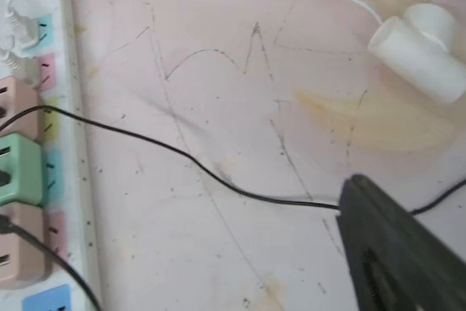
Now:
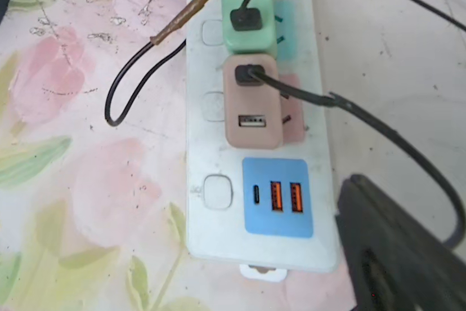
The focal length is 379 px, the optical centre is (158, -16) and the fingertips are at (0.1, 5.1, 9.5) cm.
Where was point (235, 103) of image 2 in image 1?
out of view
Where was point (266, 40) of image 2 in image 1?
[13, 191]
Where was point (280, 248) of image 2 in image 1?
out of view
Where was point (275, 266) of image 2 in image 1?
out of view
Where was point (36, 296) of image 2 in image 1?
out of view
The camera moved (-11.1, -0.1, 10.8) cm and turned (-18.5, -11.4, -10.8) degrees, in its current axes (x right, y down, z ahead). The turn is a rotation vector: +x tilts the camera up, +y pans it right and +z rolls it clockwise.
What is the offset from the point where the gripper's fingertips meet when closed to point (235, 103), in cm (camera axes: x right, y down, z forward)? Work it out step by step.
Match in image 1: out of view, so can't triangulate
Depth: about 20.0 cm
Right of the camera: about 4.1 cm
Down from the camera: about 5.8 cm
Offset = (right, down, depth) - fingertips = (4.1, 5.8, 20.0) - (0.1, 5.1, 9.5) = (4.0, 0.7, 10.5) cm
If I closed now, would that point be between the fingertips? no
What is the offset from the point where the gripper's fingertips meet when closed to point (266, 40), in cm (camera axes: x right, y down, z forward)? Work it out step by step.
Match in image 1: (13, 191)
Lens distortion: small
Corrected for the turn = (13, 191) rotated by (18.5, 11.4, 10.8) degrees = (84, 27)
Shift in x = 84 - 266 = -182 px
Pixels from centre = 84 - 158 = -74 px
Depth = (focal length * move right - pixels from centre * move ahead) / shift = (379 * (-11.1) - (-74) * 10.8) / (-182) = (-4206.9 - (-799.2)) / (-182) = -3407.7 / (-182) = 18.7 cm
Right of the camera: about 5.3 cm
Down from the camera: about 2.6 cm
Offset = (right, down, depth) - fingertips = (5.3, 2.6, 18.7) - (0.1, 5.1, 9.5) = (5.2, -2.5, 9.2) cm
If I closed now, would that point be between the fingertips? no
